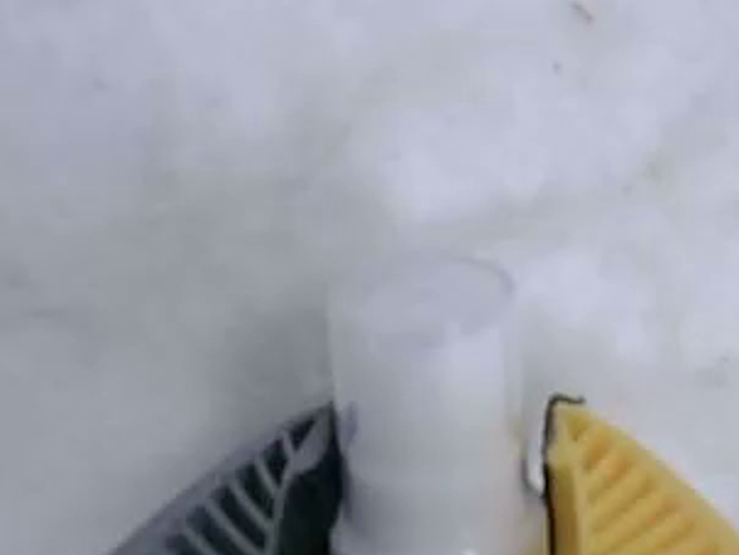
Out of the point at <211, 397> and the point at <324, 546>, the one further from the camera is the point at <211, 397>.
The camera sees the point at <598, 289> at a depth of 139 mm.
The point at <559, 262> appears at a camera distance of 138 mm.
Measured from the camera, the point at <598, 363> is 141 mm away.
